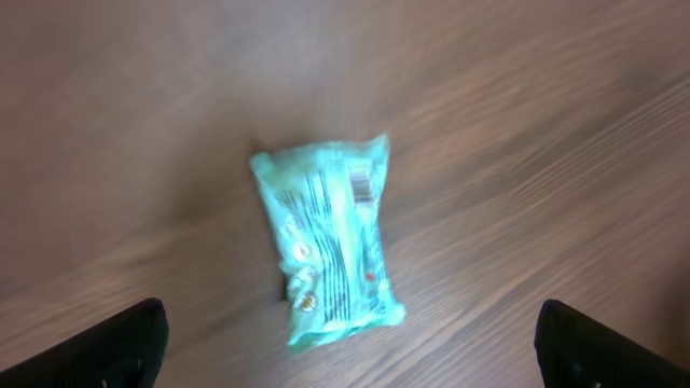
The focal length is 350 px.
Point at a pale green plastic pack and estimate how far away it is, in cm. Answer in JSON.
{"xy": [321, 179], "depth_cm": 20.7}
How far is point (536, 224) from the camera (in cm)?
27.1
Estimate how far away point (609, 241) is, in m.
0.29
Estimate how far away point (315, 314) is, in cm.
22.2
